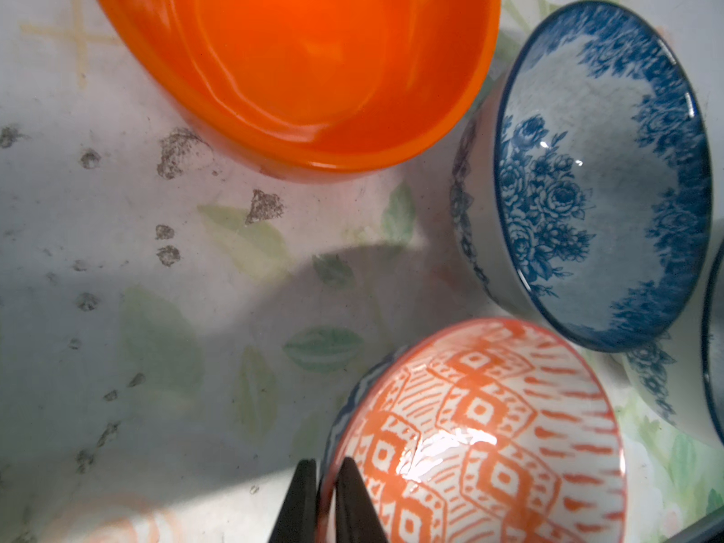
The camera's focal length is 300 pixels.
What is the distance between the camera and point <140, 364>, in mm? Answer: It's about 101 mm away.
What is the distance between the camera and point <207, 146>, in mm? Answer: It's about 115 mm away.
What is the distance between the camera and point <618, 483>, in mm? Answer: It's about 127 mm away.
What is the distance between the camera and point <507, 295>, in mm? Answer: It's about 113 mm away.
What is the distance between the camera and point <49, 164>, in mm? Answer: It's about 94 mm away.
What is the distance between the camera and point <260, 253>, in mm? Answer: It's about 122 mm away.
